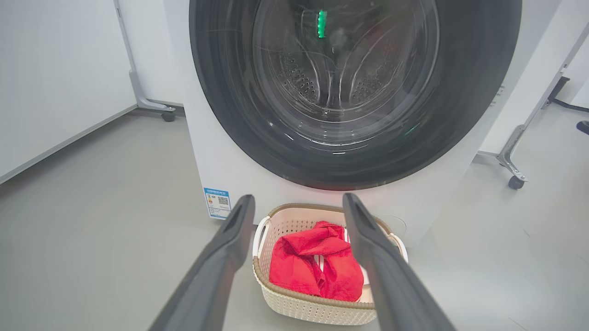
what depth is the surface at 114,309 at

39.3 cm

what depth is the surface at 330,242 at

48.6 cm

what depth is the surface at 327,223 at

52.1 cm

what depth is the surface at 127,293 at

41.9 cm

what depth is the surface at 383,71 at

40.7 cm

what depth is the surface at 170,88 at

104.0 cm

